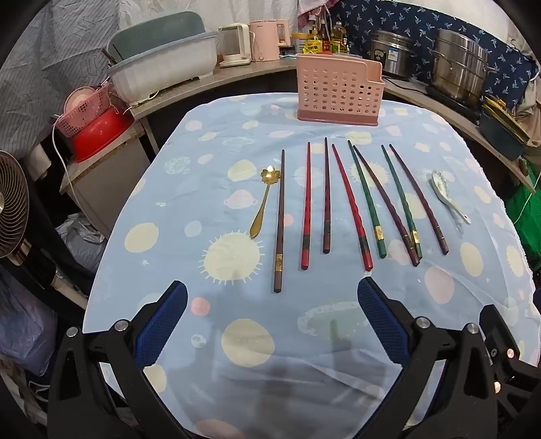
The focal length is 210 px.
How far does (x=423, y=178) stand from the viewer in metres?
0.28

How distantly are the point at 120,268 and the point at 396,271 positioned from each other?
33.2 centimetres

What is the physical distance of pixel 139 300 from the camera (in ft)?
0.62

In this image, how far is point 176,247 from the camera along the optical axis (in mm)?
235

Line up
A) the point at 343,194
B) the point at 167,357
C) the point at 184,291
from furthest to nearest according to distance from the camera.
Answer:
the point at 343,194
the point at 167,357
the point at 184,291

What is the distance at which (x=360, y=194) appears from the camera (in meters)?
0.27

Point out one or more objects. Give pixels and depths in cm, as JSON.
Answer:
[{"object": "blue planet-print tablecloth", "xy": [237, 371], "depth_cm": 14.5}]

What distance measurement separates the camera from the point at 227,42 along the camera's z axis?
704mm

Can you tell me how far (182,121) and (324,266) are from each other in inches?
19.52

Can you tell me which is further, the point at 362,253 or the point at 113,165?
the point at 113,165

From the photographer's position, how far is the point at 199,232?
24.7 centimetres

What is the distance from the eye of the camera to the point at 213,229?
0.25m

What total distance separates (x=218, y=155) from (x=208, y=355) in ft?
1.02

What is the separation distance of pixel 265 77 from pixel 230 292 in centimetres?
88.5

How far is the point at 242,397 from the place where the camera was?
5.07 inches

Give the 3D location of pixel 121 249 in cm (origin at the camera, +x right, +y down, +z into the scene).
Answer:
(-20.5, 4.1, 23.2)

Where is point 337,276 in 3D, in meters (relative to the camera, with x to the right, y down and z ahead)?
(0.068, 0.058, 0.198)
